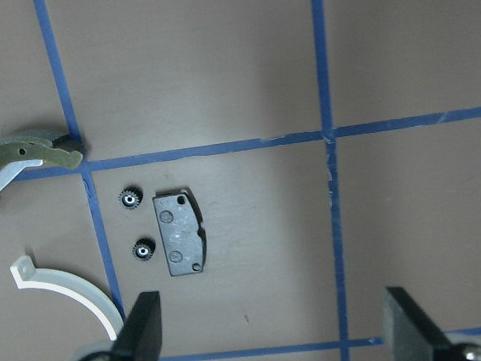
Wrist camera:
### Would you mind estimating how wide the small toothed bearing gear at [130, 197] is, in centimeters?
2.4 cm

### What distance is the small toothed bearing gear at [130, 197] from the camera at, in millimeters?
390 mm

